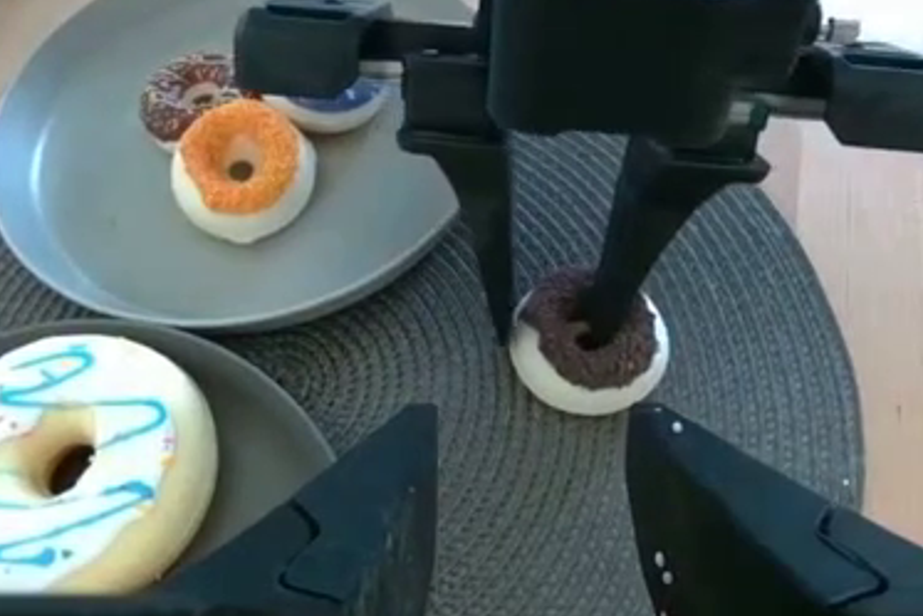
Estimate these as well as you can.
If the right half of the photo were blacked out, could you still see the cream donut at [87, 397]?
Yes

If a line-scan sensor read this frame column by column starting from the right edge, which would it capture first, the tiny dark brown donut at [597, 369] or the cream donut at [87, 397]?
The tiny dark brown donut

